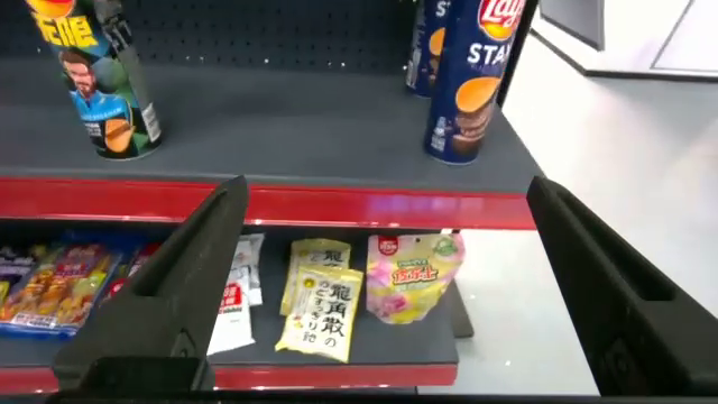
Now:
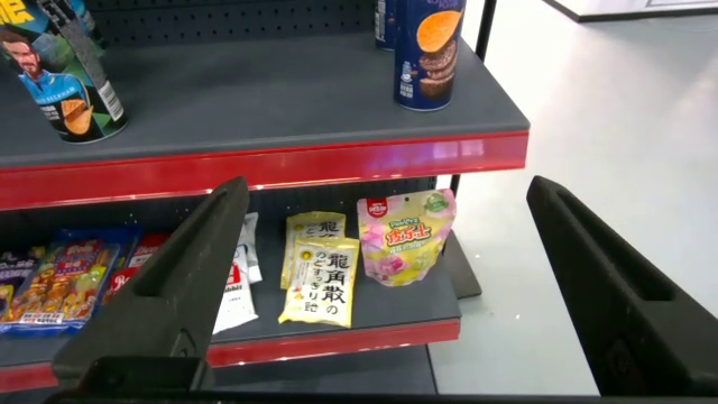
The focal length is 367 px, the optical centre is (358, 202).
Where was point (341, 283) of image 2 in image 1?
[342, 315]
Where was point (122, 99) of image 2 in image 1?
[160, 120]
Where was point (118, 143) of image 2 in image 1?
[150, 164]
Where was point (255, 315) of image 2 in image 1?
[252, 340]
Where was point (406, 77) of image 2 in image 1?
[440, 131]
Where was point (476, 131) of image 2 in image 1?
[497, 190]
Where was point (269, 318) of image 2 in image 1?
[266, 344]
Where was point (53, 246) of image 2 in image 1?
[54, 246]
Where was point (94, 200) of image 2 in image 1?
[123, 218]
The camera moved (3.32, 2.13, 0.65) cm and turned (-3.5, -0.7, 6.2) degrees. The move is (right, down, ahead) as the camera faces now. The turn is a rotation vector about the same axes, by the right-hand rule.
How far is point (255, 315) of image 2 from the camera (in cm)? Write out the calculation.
Match in image 1: (252, 340)
Lens distortion: small
With the camera's turn undone = (252, 340) rotated by (3.5, 0.7, -6.2) degrees = (273, 325)
Shift in x = 273 − 255 = 18 px
Pixels from centre = 273 − 358 = -85 px
Depth = (focal length × move right − pixels from centre × move ahead) / shift = (367 × 3.32 − (-85) × 0.65) / 18 = (1218.44 − (-55.25)) / 18 = 1273.69 / 18 = 70.8 cm
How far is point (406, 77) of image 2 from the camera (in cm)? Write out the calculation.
Match in image 1: (440, 131)
Lens distortion: small
With the camera's turn undone = (440, 131) rotated by (3.5, 0.7, -6.2) degrees = (436, 98)
Shift in x = 436 − 406 = 30 px
Pixels from centre = 436 − 358 = 78 px
Depth = (focal length × move right − pixels from centre × move ahead) / shift = (367 × 3.32 − 78 × 0.65) / 30 = (1218.44 − 50.7) / 30 = 1167.74 / 30 = 38.9 cm
